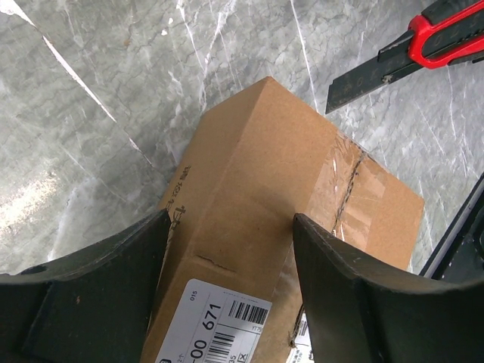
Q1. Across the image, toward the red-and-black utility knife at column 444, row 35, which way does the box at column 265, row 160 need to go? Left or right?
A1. right

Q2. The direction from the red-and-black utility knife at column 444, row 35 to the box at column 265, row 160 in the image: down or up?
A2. down

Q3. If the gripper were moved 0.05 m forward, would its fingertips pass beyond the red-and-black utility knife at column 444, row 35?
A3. no

